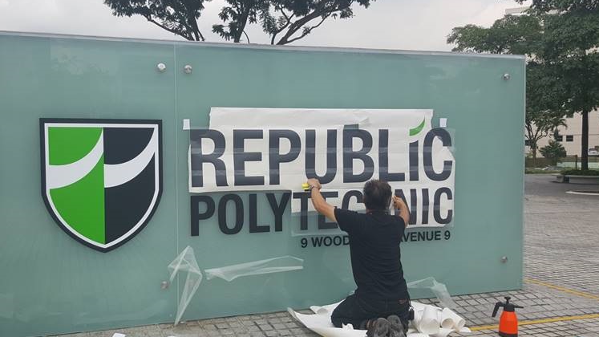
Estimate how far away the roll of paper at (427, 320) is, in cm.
553.9
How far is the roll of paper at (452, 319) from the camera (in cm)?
572.7
